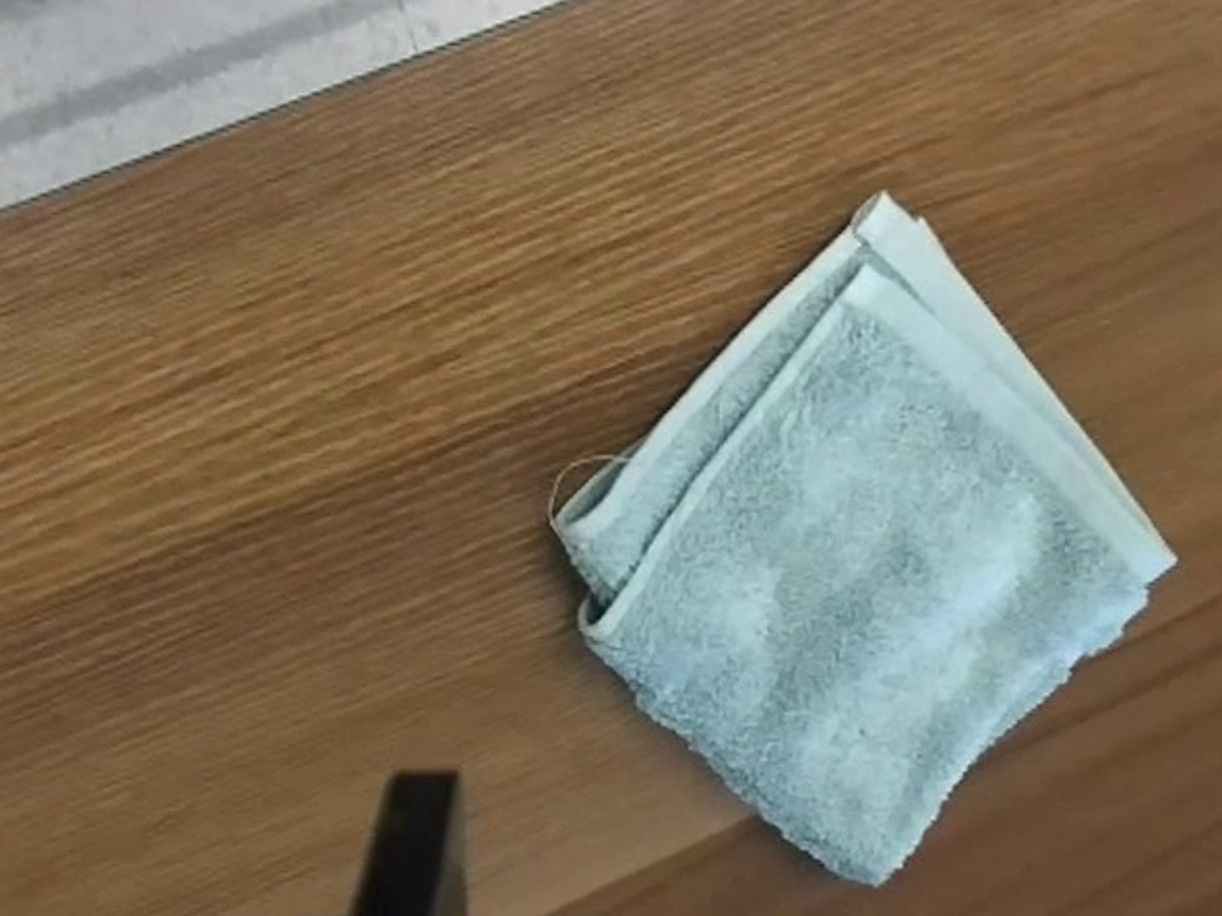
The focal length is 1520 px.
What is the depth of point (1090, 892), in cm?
62.8
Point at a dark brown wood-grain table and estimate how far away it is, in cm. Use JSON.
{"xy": [89, 528], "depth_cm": 46.6}
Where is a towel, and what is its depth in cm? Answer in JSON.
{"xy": [888, 567], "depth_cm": 53.3}
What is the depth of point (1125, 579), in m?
0.553
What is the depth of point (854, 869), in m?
0.571
